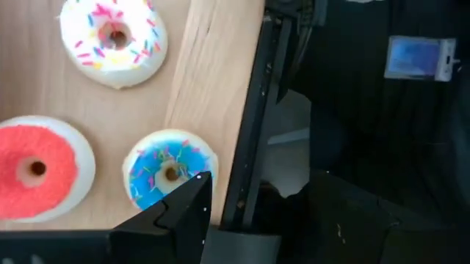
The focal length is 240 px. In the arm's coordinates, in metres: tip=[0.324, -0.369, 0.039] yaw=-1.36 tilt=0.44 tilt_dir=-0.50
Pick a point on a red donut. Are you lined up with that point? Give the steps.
Red donut: pixel (33, 169)
Going straight down, the gripper lands at: (229, 161)
Gap right in the image ≈ -0.101 m
Gap up in the image ≈ 0.002 m
Image right, in the arm's axes = (cos(yaw), sin(yaw)) = (cos(-1.36), sin(-1.36)) = (0.209, -0.978)
Image up, in the arm's axes = (-sin(yaw), cos(yaw)) = (0.978, 0.209)
Move = gap right × image right + gap up × image up = -0.101 × (0.209, -0.978) + 0.002 × (0.978, 0.209) = (-0.019, 0.099) m
Target = tip + move = (0.324, -0.369) + (-0.019, 0.099) = (0.305, -0.270) m
Length of the move = √((-0.019)² + 0.099²) = 0.101 m
Lined up (within 0.02 m)? 0.101 ≥ 0.02, so no
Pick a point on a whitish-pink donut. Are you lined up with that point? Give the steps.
Whitish-pink donut: pixel (114, 37)
Going straight down, the gripper lands at: (229, 161)
Gap right in the image ≈ -0.067 m
Gap up in the image ≈ 0.072 m
Image right, in the arm's axes = (cos(yaw), sin(yaw)) = (cos(-1.36), sin(-1.36)) = (0.209, -0.978)
Image up, in the arm's axes = (-sin(yaw), cos(yaw)) = (0.978, 0.209)
Move = gap right × image right + gap up × image up = -0.067 × (0.209, -0.978) + 0.072 × (0.978, 0.209) = (0.056, 0.081) m
Target = tip + move = (0.324, -0.369) + (0.056, 0.081) = (0.380, -0.288) m
Length of the move = √(0.056² + 0.081²) = 0.098 m
Lined up (within 0.02 m)? 0.098 ≥ 0.02, so no
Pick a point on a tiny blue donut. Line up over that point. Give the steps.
Tiny blue donut: pixel (169, 172)
Going straight down, the gripper lands at: (229, 161)
Gap right in the image ≈ -0.038 m
Gap up in the image ≈ -0.003 m
Image right, in the arm's axes = (cos(yaw), sin(yaw)) = (cos(-1.36), sin(-1.36)) = (0.209, -0.978)
Image up, in the arm's axes = (-sin(yaw), cos(yaw)) = (0.978, 0.209)
Move = gap right × image right + gap up × image up = -0.038 × (0.209, -0.978) + (-0.003) × (0.978, 0.209) = (-0.011, 0.037) m
Target = tip + move = (0.324, -0.369) + (-0.011, 0.037) = (0.313, -0.332) m
Length of the move = √((-0.011)² + 0.037²) = 0.039 m
Lined up already (within 0.02 m)? 0.039 ≥ 0.02, so no
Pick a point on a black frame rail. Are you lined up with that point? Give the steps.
Black frame rail: pixel (250, 125)
Going straight down, the gripper lands at: (229, 161)
Gap right in the image ≈ 0.014 m
Gap up in the image ≈ 0.024 m
Image right, in the arm's axes = (cos(yaw), sin(yaw)) = (cos(-1.36), sin(-1.36)) = (0.209, -0.978)
Image up, in the arm's axes = (-sin(yaw), cos(yaw)) = (0.978, 0.209)
Move = gap right × image right + gap up × image up = 0.014 × (0.209, -0.978) + 0.024 × (0.978, 0.209) = (0.026, -0.009) m
Target = tip + move = (0.324, -0.369) + (0.026, -0.009) = (0.350, -0.378) m
Length of the move = √(0.026² + (-0.009)²) = 0.028 m
Lined up (within 0.02 m)? 0.028 ≥ 0.02, so no
